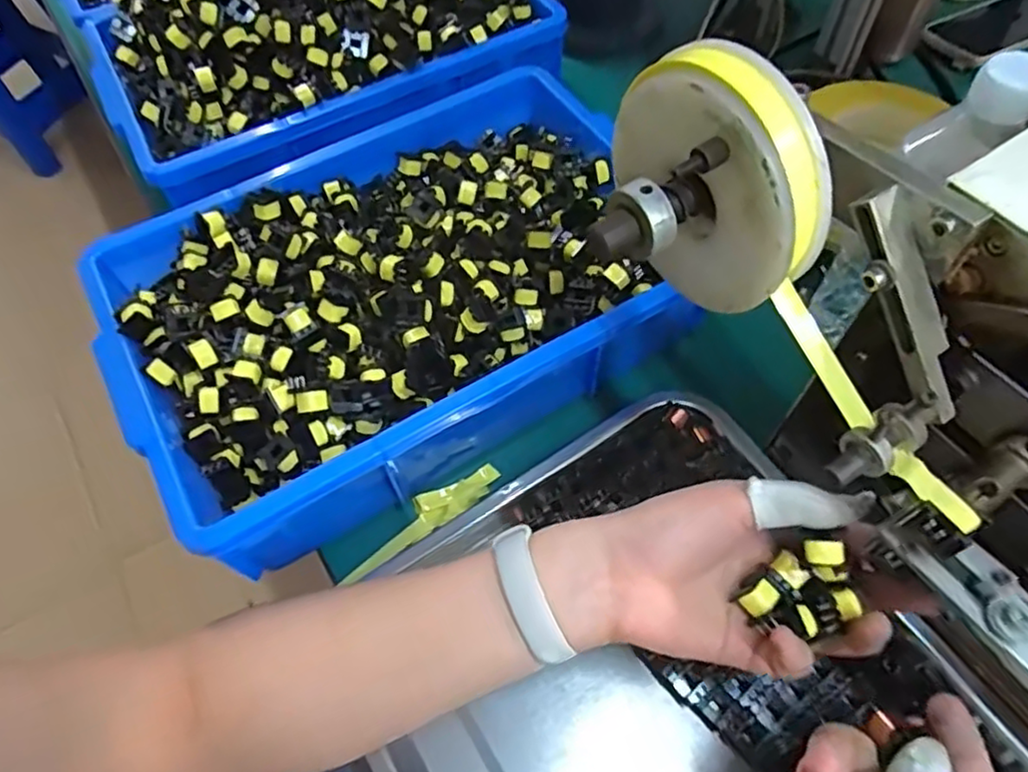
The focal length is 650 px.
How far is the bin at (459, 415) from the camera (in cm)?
45.8
